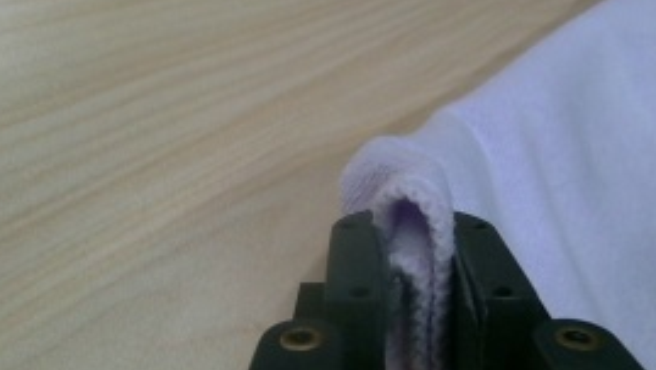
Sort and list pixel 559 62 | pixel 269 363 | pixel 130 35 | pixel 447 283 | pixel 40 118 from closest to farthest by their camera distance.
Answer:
pixel 269 363, pixel 447 283, pixel 40 118, pixel 130 35, pixel 559 62

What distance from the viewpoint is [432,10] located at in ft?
0.806

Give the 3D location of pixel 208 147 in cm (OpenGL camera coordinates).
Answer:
(-3.4, 1.1, -15.5)

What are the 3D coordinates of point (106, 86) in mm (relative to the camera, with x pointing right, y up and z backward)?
(-63, 28, -156)

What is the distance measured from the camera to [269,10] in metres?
0.203

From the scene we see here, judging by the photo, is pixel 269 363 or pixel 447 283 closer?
pixel 269 363

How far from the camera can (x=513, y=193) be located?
17.1cm

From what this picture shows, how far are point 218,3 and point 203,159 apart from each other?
7.2 cm

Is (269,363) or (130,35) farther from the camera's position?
(130,35)

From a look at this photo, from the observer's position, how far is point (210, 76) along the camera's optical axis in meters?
0.172

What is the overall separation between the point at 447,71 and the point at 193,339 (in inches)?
6.00

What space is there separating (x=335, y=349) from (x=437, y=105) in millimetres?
152

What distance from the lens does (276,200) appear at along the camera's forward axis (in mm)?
152

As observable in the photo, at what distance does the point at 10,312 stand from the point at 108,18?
0.099 m

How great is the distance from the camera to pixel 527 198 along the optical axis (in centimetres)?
17.2

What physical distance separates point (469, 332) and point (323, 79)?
0.424 ft

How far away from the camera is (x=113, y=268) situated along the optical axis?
12.5 centimetres

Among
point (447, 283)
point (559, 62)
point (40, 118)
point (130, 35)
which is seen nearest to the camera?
point (447, 283)

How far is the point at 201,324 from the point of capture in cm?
12.3

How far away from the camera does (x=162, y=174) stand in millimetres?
144

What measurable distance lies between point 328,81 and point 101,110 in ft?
0.248

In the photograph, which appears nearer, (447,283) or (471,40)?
(447,283)

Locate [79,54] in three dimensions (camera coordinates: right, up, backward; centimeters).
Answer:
(-7.1, 3.7, -15.9)
